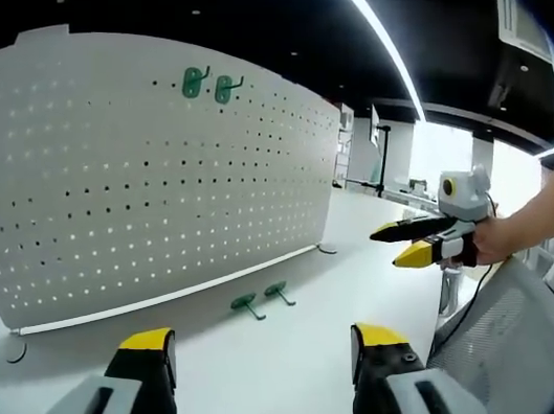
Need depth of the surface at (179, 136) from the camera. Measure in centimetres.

About 26 cm.

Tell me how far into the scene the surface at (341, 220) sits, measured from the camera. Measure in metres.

0.92 m.

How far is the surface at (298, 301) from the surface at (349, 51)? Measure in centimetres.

It's about 364 cm.

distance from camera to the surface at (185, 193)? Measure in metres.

It's roughly 0.28 m from the lens.

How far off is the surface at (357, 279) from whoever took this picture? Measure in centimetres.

43 cm.

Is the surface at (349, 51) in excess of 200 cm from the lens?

Yes.

